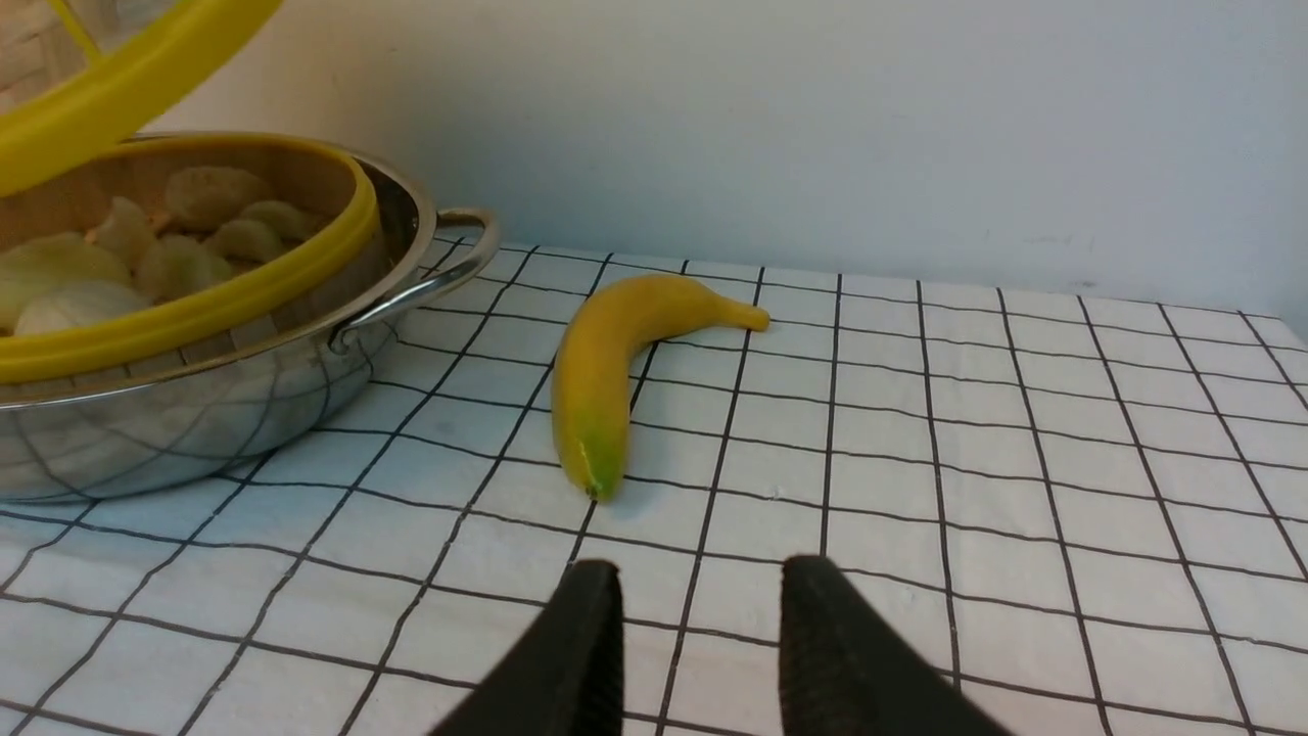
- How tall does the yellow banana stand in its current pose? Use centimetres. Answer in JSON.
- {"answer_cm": 3.2}
